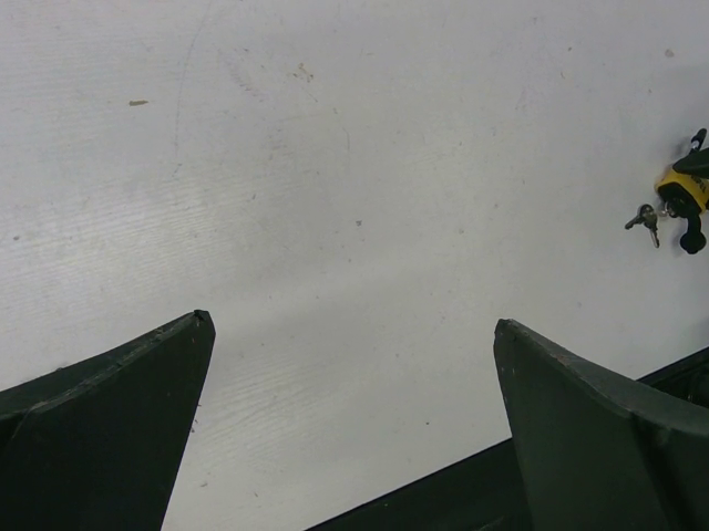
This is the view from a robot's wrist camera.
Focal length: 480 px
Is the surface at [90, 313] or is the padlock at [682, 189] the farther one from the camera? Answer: The padlock at [682, 189].
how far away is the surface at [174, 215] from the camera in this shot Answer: 35.4 centimetres.
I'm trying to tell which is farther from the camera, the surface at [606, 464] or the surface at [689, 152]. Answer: The surface at [689, 152].
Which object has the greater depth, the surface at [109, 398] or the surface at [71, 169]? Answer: The surface at [71, 169].
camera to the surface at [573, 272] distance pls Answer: 45.5 centimetres.
